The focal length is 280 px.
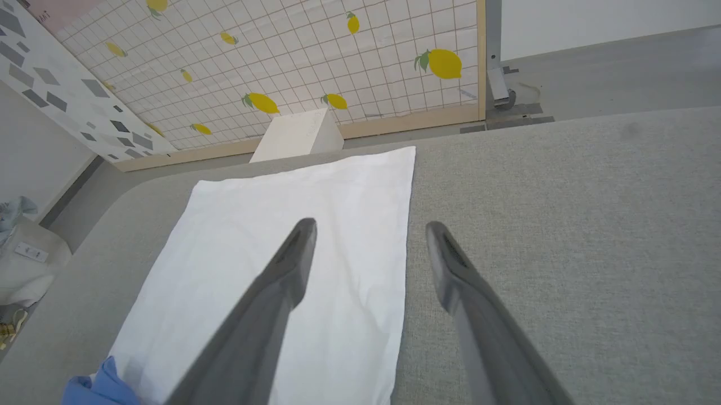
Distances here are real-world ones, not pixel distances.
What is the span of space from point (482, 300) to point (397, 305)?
0.161 metres

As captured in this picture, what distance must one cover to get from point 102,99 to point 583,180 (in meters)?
1.515

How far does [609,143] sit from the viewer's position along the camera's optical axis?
268 millimetres

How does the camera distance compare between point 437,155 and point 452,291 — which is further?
point 437,155

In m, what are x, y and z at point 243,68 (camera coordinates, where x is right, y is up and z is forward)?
(-0.365, 0.411, 0.849)

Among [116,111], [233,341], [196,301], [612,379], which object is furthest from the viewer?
[116,111]

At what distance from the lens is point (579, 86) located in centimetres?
78.1

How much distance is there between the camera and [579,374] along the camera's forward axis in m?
0.165

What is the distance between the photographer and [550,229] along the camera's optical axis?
227 mm

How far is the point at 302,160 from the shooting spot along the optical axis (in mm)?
423

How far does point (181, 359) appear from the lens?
26.2 cm

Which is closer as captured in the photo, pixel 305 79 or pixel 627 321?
pixel 627 321

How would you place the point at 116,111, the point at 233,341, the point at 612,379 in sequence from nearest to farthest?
the point at 233,341, the point at 612,379, the point at 116,111

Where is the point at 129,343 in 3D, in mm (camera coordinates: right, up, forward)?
(-256, -157, 296)

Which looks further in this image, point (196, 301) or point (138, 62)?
point (138, 62)

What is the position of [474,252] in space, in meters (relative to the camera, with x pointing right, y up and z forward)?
(0.095, -0.043, 0.234)

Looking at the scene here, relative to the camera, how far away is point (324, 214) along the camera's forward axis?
0.317 meters

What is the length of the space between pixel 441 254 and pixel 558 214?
201 millimetres

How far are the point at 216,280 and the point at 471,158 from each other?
316 millimetres

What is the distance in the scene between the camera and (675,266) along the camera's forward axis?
0.598 ft

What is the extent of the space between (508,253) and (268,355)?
0.213 meters

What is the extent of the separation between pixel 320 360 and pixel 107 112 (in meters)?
1.450

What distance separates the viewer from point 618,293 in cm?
18.4
